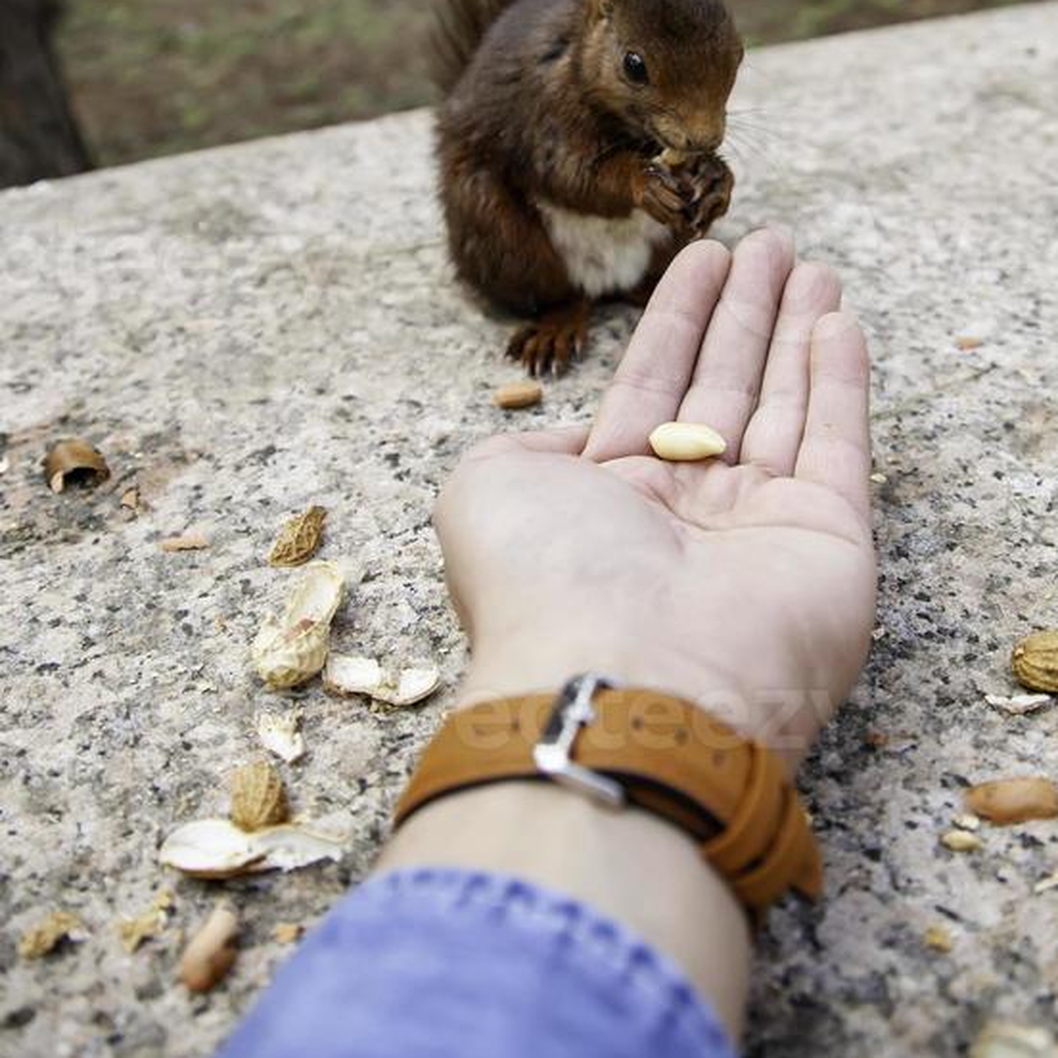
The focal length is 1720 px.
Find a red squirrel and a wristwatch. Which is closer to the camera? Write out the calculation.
Red squirrel: at (579, 91), depth ≈ 49.0 cm
Wristwatch: at (635, 773), depth ≈ 29.5 cm
Compare the depths: 29.5 < 49.0
Closer to the camera: wristwatch
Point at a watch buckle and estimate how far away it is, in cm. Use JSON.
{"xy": [564, 742], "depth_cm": 29.9}
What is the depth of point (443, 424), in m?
0.487
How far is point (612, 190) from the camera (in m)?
0.492
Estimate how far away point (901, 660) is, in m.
0.385
